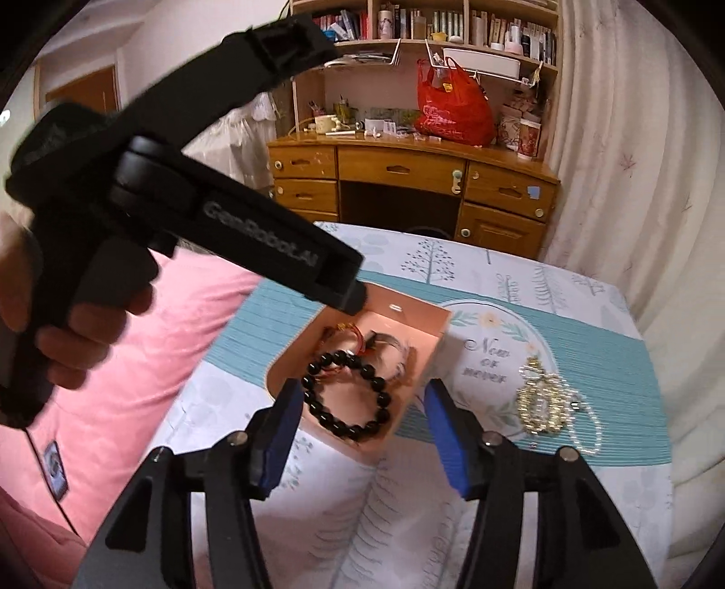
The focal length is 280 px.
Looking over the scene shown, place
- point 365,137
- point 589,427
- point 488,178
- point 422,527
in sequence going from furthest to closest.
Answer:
point 365,137
point 488,178
point 589,427
point 422,527

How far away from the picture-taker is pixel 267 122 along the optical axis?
1.053m

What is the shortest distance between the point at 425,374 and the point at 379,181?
0.910 metres

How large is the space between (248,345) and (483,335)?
11.77 inches

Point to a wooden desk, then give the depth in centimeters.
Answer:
(408,181), 95.2 centimeters

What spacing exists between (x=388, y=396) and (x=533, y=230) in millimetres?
957

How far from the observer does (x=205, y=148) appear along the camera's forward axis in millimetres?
1017

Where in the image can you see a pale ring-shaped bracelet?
(394,358)

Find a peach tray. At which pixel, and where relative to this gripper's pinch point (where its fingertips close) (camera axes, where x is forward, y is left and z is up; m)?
[408,320], offset (0.205, -0.054, 0.025)

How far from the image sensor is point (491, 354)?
0.310 meters

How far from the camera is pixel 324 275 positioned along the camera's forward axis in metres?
0.087

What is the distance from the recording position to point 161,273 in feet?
2.169

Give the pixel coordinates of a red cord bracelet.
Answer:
[351,333]

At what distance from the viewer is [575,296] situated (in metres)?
0.382

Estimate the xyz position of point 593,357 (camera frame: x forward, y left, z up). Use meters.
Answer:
(0.292, -0.329, -0.066)

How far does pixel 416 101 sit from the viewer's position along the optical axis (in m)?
1.129

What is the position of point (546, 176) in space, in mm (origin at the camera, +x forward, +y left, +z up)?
(728, -637, 472)

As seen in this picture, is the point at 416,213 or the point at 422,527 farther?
the point at 416,213

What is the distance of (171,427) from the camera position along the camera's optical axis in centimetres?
24.1

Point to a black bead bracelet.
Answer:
[347, 394]

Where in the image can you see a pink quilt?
(127, 408)

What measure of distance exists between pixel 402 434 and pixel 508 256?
1.252ft

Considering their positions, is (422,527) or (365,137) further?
(365,137)
